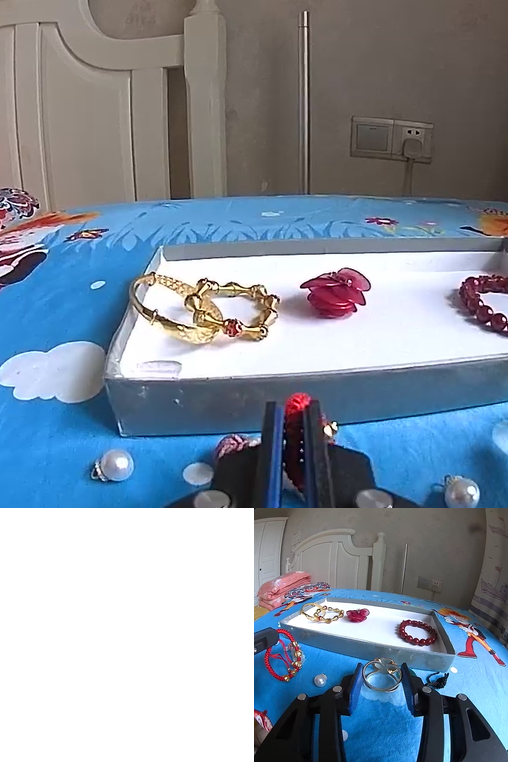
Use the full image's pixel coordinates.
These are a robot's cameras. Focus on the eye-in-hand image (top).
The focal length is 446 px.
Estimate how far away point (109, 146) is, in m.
0.863
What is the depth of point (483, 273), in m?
0.353
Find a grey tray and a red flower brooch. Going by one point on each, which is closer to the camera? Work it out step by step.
Grey tray: pixel (368, 392), depth ~ 18.8 cm
Red flower brooch: pixel (335, 295), depth ~ 27.4 cm
Depths: 18.8 < 27.4
Closer: grey tray
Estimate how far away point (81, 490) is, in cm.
15.5
